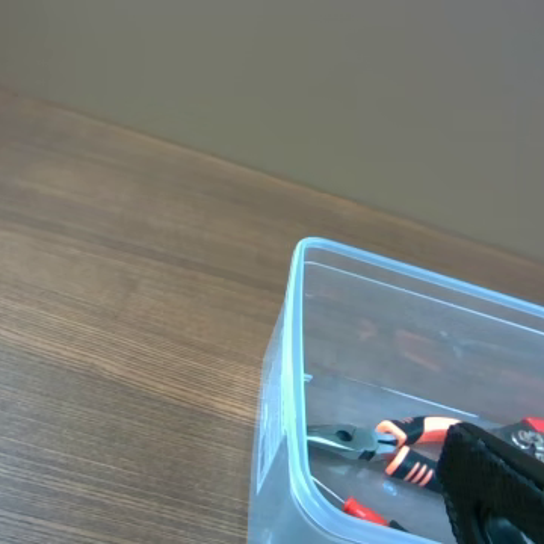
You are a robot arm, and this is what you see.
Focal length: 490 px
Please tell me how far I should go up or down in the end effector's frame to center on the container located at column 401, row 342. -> down by 0.119m
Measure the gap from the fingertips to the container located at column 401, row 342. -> 0.276m
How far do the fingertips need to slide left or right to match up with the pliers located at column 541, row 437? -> right by 0.221m
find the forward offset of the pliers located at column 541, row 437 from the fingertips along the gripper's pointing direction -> 0.174m
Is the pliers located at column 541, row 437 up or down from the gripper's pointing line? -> down
